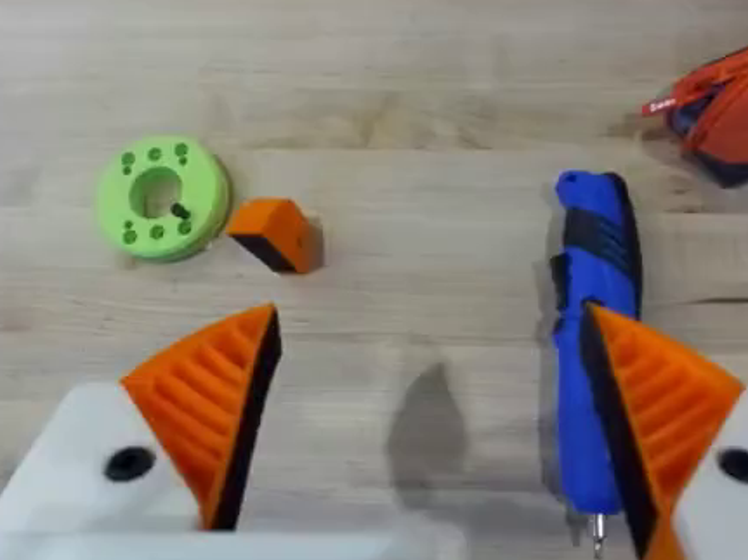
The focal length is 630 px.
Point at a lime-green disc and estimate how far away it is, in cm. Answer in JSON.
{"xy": [164, 236], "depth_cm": 42.7}
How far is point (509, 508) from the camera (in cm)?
38.7
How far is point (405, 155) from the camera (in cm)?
44.4
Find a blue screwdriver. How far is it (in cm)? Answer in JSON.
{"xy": [599, 266], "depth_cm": 37.7}
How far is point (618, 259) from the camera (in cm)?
37.7
